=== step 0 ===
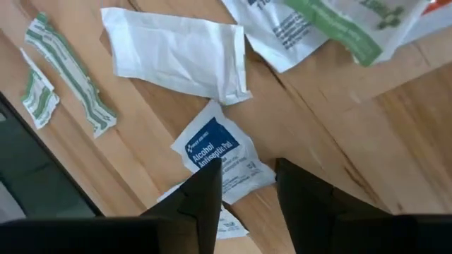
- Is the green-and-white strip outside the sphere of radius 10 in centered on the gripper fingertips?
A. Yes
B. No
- B.
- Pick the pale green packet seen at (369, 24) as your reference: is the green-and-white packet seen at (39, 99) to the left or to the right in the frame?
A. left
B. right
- A.
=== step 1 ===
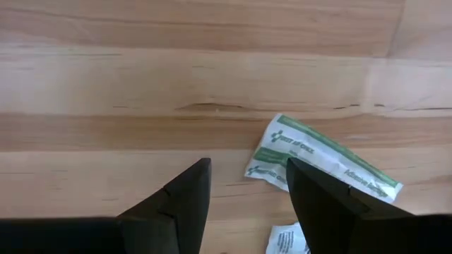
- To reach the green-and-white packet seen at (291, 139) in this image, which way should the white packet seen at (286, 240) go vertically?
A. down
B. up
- B.
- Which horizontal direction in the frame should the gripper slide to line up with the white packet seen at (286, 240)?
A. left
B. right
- B.
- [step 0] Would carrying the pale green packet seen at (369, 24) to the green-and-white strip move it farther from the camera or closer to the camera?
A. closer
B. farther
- B.
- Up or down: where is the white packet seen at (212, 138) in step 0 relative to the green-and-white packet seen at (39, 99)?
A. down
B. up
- A.
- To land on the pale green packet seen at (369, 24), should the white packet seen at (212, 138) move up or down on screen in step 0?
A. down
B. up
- B.
